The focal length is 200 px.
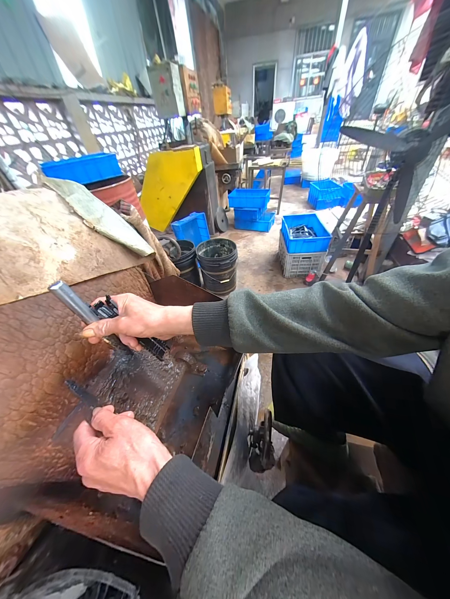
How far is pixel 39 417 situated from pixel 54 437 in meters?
0.075

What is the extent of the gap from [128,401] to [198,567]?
294mm

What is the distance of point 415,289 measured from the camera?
19.6 cm

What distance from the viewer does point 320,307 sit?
0.262m

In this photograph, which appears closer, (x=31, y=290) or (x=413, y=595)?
(x=413, y=595)

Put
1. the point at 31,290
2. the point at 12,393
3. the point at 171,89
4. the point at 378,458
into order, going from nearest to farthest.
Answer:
the point at 12,393 < the point at 31,290 < the point at 378,458 < the point at 171,89

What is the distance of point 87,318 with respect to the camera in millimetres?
295

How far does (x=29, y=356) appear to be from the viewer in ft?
0.917

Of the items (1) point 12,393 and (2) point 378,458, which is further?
(2) point 378,458

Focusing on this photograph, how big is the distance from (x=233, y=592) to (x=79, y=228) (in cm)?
53.7

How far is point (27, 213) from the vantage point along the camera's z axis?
1.197 ft

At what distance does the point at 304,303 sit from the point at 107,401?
14.55 inches

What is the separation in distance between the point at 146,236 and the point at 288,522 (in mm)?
606

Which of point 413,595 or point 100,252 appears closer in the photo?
point 413,595

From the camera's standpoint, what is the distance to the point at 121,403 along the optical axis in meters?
0.366

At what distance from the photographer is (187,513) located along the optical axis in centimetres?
16.9

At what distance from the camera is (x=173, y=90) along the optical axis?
1.712m

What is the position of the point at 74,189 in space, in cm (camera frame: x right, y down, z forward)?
(-33.3, -24.3, 43.2)

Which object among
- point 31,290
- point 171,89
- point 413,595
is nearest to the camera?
point 413,595

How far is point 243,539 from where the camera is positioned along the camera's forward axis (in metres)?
0.160

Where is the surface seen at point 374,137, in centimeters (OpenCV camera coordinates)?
(68.0, -73.6, 88.7)

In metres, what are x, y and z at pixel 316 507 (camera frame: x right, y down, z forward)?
(0.106, 0.241, 0.226)

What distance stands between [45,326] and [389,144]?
1420 millimetres
